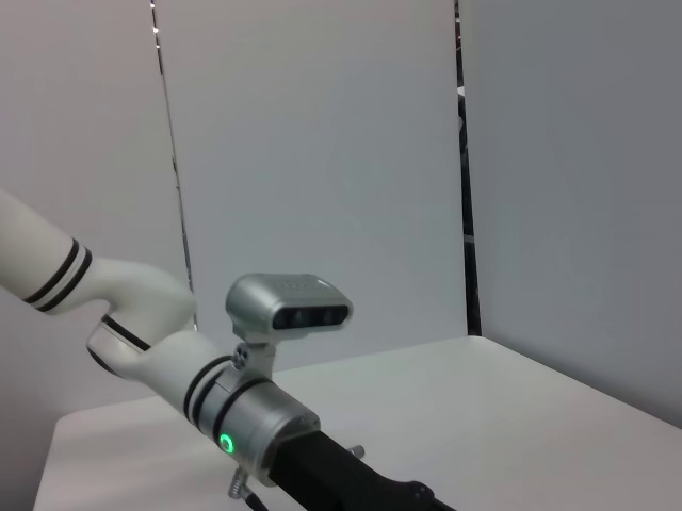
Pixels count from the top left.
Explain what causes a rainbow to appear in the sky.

A rainbow appears when water droplets refract, reflect and disperse sunlight into its different colours.

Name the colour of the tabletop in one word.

White

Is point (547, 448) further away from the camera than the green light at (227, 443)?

yes

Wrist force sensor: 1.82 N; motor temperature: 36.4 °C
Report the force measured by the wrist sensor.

The wrist force sensor reads 1.82 N.

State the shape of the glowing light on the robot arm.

A small ring

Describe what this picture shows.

A pale robot arm with dark bands and a camera mounted on it reaches over a white table, with plain light panels behind it.

